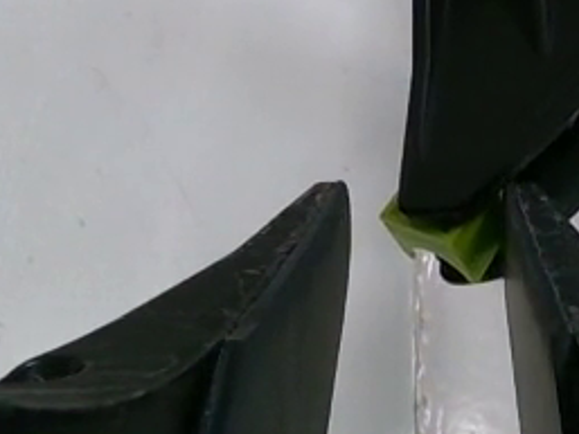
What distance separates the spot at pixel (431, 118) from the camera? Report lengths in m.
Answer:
0.15
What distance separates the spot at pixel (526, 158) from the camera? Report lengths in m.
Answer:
0.14
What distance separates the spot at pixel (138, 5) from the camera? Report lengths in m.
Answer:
0.57
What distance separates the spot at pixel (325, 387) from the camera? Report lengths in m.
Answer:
0.13
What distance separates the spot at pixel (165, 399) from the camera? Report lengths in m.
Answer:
0.07
